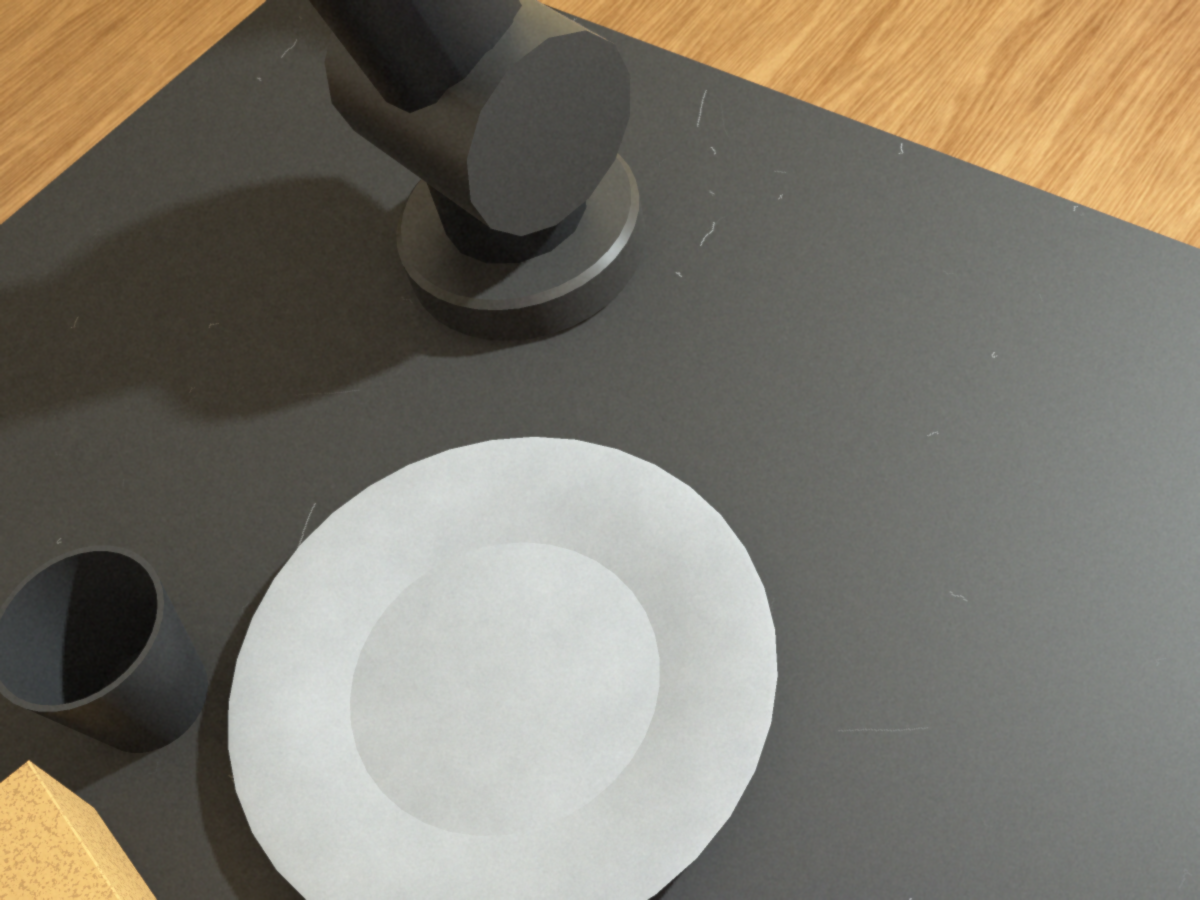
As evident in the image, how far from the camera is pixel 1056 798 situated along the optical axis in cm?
57.9

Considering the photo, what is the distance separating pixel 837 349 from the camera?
732 millimetres

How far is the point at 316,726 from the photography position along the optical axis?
64.7 centimetres

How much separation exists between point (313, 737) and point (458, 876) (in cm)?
10.3

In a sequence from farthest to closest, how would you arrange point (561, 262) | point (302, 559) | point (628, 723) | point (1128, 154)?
point (1128, 154), point (561, 262), point (302, 559), point (628, 723)

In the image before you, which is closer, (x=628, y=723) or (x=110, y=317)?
(x=628, y=723)

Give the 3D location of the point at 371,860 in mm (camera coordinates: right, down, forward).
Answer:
(-101, 182, 602)

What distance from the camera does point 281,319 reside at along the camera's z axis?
32.06 inches

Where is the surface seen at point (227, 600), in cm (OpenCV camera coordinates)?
(-19.4, 7.8, 70.7)

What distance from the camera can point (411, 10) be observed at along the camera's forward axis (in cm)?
60.3

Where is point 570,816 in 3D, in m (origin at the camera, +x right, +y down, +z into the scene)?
(-0.013, 0.164, 0.606)

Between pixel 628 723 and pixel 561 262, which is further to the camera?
pixel 561 262

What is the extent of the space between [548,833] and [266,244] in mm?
433

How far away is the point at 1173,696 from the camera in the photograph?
595mm

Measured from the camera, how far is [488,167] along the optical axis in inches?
26.03

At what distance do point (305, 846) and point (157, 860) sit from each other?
0.079 meters

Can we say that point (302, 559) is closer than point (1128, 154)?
Yes

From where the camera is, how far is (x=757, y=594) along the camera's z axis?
2.091ft

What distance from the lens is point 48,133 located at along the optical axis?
2.222m

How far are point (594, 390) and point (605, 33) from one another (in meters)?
0.300

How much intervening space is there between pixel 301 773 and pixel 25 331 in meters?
0.380

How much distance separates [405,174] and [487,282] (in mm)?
153

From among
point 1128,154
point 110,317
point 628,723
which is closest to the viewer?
point 628,723
